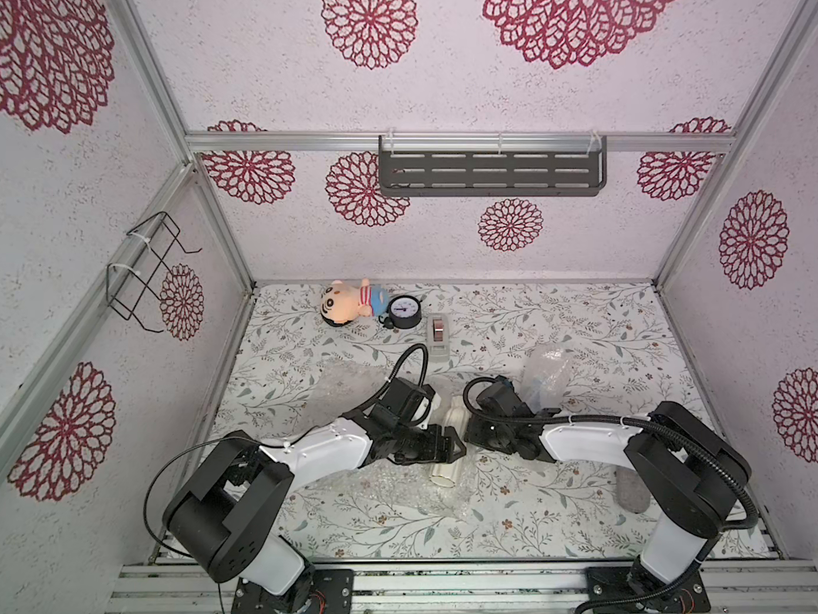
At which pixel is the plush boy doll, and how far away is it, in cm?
(340, 304), 108.3 cm
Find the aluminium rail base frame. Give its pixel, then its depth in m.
(790, 599), 0.761 m
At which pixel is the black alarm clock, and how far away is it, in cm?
(403, 311), 114.0 cm
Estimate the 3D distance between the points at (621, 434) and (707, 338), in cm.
72.8
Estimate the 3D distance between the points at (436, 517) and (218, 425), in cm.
51.9
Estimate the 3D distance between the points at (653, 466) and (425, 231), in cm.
83.0
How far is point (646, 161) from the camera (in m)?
1.007
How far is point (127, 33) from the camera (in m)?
0.765
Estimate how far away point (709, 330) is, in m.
1.079
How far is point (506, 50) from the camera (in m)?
0.825
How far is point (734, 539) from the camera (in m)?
0.816
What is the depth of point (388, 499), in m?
0.860
